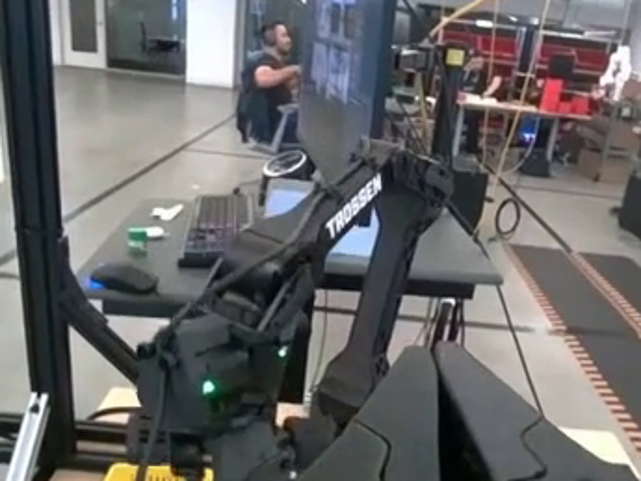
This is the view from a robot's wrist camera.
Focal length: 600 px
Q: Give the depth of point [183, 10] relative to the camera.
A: 538.4 cm.
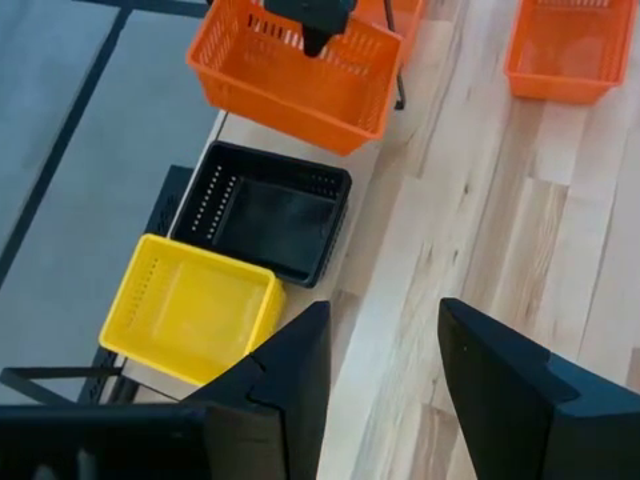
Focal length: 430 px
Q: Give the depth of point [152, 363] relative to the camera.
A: 39.7 cm.
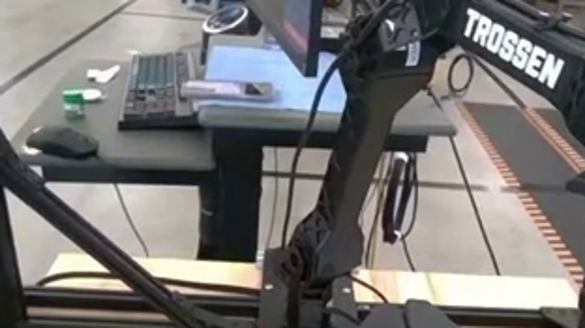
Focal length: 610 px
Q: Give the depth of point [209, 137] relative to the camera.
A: 118.9 cm.
